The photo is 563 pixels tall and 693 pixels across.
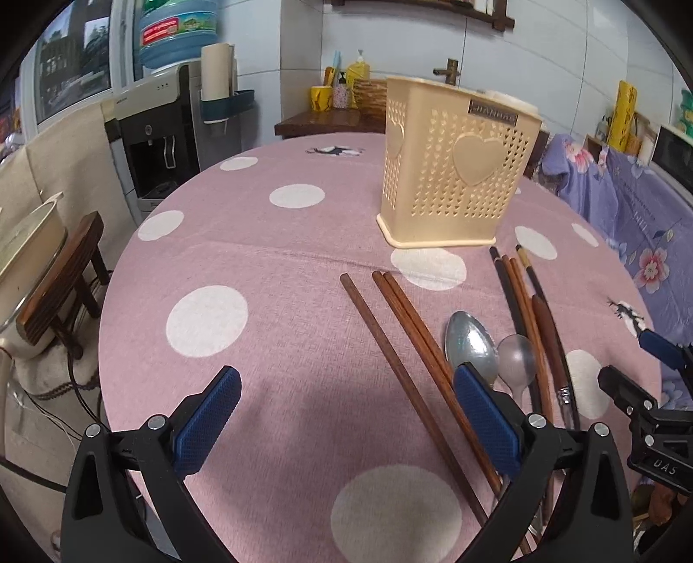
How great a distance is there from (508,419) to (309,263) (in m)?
0.192

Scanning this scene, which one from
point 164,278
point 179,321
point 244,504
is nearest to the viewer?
point 244,504

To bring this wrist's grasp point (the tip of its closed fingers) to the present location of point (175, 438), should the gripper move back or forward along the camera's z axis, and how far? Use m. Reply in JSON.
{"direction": "back", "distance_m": 0.073}

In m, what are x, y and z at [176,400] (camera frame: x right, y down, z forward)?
(-0.109, 0.071, 0.134)

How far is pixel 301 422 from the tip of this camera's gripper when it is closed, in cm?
4.7

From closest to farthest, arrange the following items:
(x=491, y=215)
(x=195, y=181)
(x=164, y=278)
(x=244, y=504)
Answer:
(x=244, y=504)
(x=164, y=278)
(x=491, y=215)
(x=195, y=181)

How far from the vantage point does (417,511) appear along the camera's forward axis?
0.099 meters

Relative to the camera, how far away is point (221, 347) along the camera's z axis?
165 millimetres

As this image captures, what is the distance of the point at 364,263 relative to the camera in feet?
0.748

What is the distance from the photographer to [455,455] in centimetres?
12.1

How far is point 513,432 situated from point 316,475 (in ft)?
0.333

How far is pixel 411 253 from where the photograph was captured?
0.792 ft

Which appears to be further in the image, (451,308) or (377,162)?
(377,162)

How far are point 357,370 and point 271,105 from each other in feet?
2.831

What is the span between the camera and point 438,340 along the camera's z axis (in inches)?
6.99

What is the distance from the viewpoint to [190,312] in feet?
0.601

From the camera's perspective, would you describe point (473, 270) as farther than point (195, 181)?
No

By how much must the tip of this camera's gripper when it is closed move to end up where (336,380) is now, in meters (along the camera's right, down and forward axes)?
(-0.006, 0.020, 0.024)

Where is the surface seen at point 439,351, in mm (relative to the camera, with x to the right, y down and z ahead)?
(61, 40, 165)

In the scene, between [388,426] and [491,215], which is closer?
[388,426]

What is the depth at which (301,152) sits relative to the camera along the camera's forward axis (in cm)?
44.5

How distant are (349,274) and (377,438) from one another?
0.130 m

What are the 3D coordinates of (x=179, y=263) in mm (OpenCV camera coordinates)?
(-163, -26, 222)

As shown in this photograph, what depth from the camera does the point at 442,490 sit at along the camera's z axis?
0.107 meters

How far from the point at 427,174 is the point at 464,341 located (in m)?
0.132

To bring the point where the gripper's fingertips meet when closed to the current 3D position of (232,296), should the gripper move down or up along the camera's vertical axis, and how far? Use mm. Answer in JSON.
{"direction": "up", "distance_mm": 30}

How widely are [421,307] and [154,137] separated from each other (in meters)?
0.820
